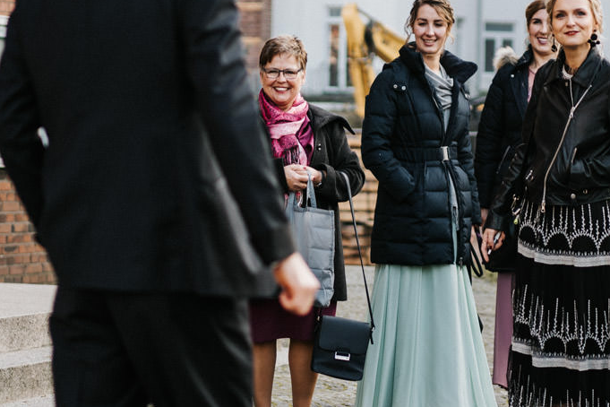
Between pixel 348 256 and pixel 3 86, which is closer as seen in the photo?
pixel 3 86

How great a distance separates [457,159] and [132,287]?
4845mm

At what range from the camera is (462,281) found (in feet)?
27.4

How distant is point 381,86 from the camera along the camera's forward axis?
8.07 meters

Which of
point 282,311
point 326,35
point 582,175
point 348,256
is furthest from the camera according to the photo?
point 326,35

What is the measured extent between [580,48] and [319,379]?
440 centimetres

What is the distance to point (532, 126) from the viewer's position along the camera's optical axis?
668cm

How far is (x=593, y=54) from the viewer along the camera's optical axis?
648 centimetres

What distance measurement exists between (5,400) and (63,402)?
5.32 meters

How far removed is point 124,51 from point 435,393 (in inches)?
193

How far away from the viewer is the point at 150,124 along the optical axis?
3611mm

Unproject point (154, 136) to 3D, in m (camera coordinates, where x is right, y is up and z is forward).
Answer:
(-0.35, 0.15, 3.61)

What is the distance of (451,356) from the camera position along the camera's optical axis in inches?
323

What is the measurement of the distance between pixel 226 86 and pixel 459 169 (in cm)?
480

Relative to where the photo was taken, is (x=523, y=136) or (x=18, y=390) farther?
(x=18, y=390)

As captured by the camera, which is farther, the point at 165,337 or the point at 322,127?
the point at 322,127

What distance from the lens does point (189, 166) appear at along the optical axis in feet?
11.8

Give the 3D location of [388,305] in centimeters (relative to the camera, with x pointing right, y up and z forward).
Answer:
(45, -55, 831)

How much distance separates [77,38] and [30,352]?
20.5 ft

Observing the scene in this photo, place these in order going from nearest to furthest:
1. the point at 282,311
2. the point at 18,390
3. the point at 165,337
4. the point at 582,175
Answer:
the point at 165,337, the point at 582,175, the point at 282,311, the point at 18,390

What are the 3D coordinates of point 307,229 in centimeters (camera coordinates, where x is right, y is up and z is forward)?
(1, -12, 761)

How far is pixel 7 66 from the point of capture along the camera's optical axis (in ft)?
12.5

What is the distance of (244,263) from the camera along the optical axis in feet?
11.9
